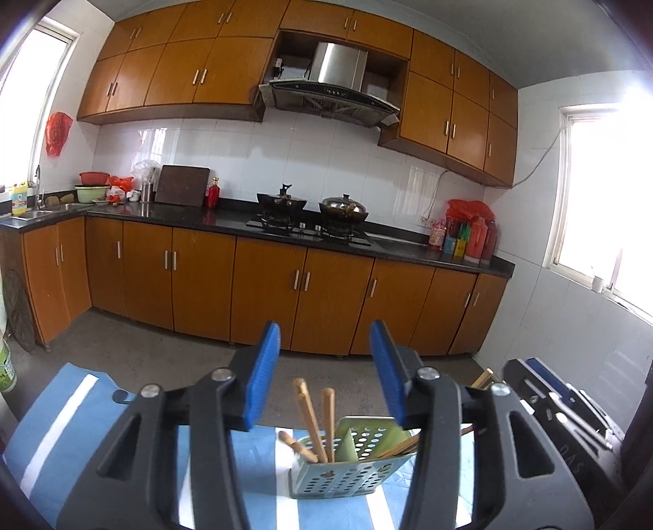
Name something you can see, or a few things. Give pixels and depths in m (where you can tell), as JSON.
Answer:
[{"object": "pale green perforated utensil holder", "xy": [347, 469], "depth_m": 0.206}, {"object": "blue-and-white striped cloth", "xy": [53, 428]}]

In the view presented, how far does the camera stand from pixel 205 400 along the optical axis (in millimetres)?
66

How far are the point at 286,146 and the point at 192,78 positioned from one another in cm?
88.0

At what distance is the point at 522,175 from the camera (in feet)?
4.84

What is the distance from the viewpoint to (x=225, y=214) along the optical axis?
1.53 meters

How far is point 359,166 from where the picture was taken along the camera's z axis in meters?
1.79

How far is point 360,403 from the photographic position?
123.7 centimetres

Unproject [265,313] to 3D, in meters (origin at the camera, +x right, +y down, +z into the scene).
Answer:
(-0.351, 0.274, 1.409)

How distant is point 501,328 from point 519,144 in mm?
1543

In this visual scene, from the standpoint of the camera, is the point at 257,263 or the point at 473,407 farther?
the point at 257,263

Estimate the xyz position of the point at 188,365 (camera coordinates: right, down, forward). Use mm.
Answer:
(-784, 570, 1201)

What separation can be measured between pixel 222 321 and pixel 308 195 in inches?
42.09

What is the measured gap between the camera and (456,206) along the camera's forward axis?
6.085ft

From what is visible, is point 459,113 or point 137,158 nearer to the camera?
point 459,113

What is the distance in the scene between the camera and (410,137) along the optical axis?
55.42 inches

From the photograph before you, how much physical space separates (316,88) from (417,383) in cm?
153.4

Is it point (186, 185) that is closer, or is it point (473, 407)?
point (473, 407)

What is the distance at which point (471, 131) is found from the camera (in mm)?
1429
